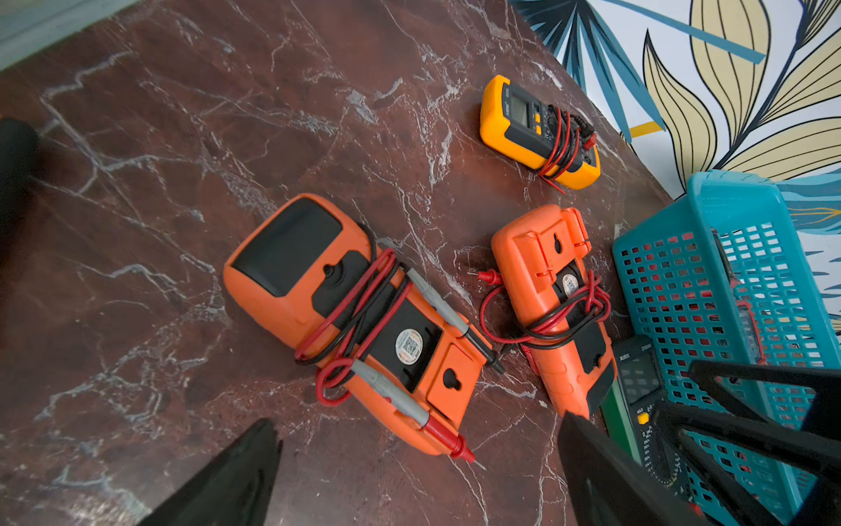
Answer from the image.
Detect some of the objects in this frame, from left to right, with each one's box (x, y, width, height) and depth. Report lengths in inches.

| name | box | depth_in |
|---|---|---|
| orange multimeter | [224, 194, 264, 262] | 6.3 |
| yellow multimeter | [480, 75, 121, 115] | 10.9 |
| orange multimeter | [492, 205, 124, 213] | 8.8 |
| teal plastic basket | [613, 172, 228, 353] | 11.7 |

